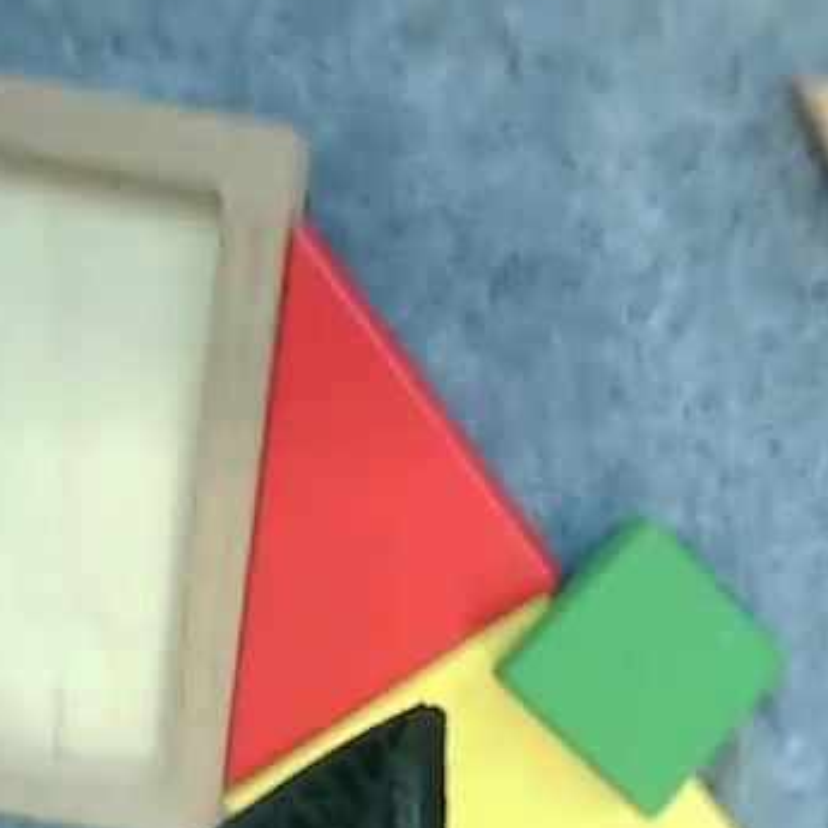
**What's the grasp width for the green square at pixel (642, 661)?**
It's about 3.4 cm across.

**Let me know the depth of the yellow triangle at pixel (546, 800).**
Maybe 18.1 cm.

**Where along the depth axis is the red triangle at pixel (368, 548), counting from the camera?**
It's about 16.9 cm away.

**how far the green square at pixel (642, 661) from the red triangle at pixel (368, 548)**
It comes to 4.6 cm.

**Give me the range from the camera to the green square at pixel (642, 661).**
I'd say 16.4 cm.

